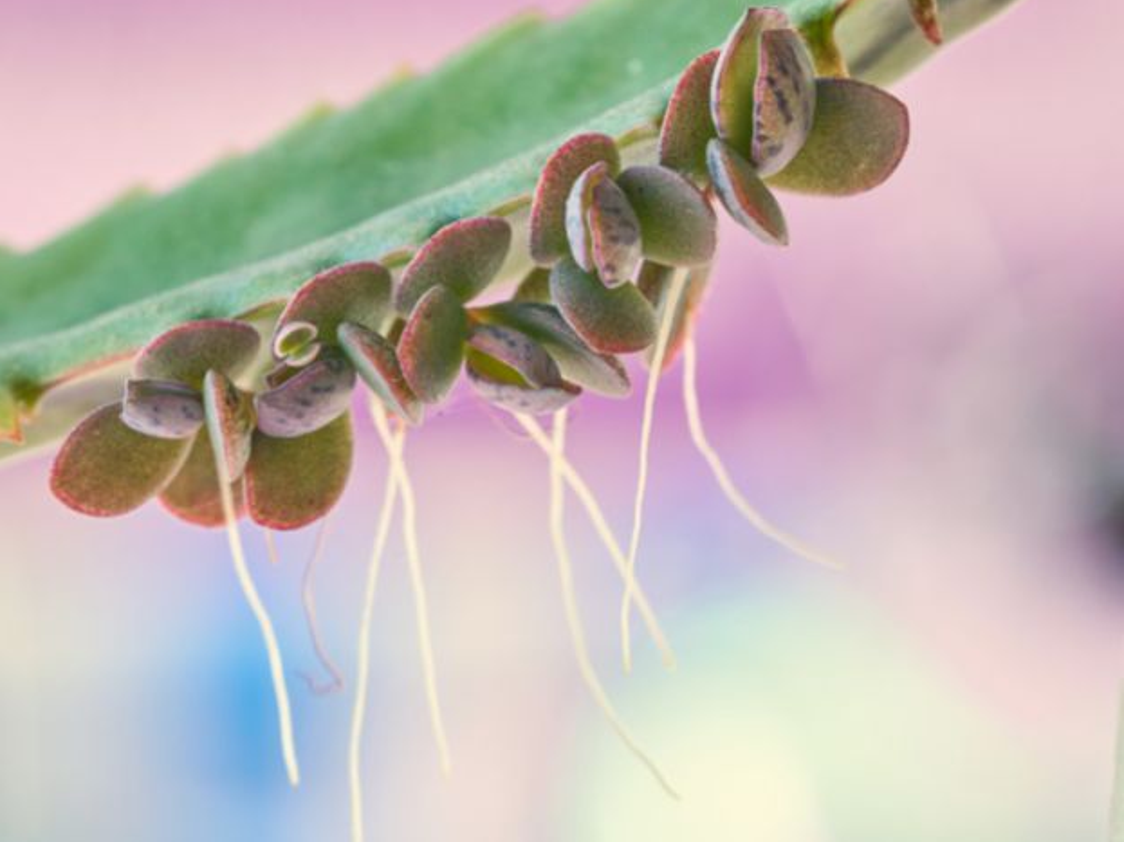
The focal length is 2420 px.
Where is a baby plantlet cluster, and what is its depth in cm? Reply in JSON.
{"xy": [507, 347], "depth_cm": 8.6}
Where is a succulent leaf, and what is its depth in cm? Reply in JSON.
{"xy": [562, 345], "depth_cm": 8.7}
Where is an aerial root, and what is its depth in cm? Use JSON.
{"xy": [363, 666], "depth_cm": 9.3}
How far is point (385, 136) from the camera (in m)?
0.110
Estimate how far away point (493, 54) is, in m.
0.111
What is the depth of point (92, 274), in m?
0.113
